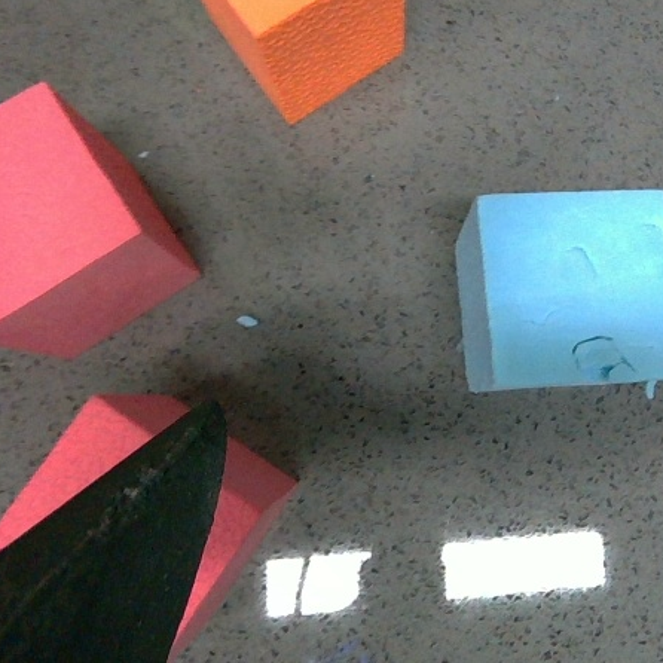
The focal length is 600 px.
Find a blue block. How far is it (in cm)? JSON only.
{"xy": [568, 283], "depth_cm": 17.7}
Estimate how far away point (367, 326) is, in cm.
23.0
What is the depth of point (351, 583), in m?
0.212
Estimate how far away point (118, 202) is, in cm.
17.3
